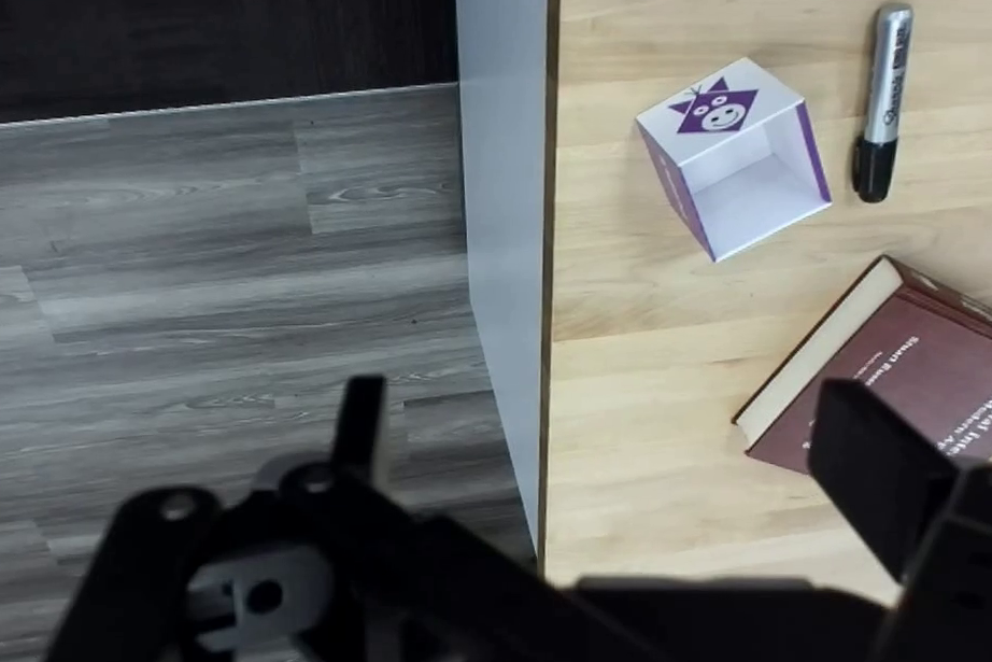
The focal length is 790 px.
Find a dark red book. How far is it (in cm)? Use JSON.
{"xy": [924, 356], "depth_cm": 65.4}
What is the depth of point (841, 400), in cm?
14.9
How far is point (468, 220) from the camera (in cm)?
140.0
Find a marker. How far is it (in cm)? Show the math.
Position in the image: (884, 102)
Edges: (868, 203), (893, 3)
Apparent size = sqrt((893 - 868)**2 + (203 - 3)**2) = 202 px
Real size ~ 14.0 cm
Distance from the camera = focal length * real size / apparent size = 790 * 14.0 / 202 = 54.8 cm
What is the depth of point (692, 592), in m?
0.096
